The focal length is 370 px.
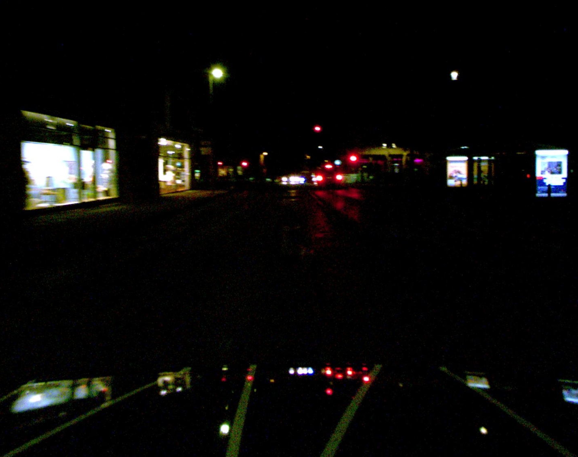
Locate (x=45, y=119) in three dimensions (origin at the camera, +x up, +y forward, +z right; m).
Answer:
(4.06, 12.81, -9.30)

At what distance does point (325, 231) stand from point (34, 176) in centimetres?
1045

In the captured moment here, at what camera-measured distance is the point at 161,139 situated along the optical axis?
2171 cm

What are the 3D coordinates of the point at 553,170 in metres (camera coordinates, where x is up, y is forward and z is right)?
(2.38, 15.84, 10.52)

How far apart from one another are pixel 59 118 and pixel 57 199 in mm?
3010

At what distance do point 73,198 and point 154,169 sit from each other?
21.8 feet

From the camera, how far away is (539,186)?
1589cm

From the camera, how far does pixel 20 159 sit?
10.6 m

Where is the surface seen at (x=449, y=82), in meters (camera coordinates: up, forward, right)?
(18.28, 46.61, 19.91)

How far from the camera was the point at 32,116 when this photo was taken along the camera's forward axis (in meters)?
11.8

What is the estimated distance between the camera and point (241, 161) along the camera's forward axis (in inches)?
2314

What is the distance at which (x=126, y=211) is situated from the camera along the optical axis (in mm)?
14333

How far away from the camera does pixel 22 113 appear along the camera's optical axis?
34.3ft

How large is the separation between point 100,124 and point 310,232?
36.0 feet

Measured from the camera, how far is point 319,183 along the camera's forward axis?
30067 millimetres

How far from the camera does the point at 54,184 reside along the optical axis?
43.9 ft
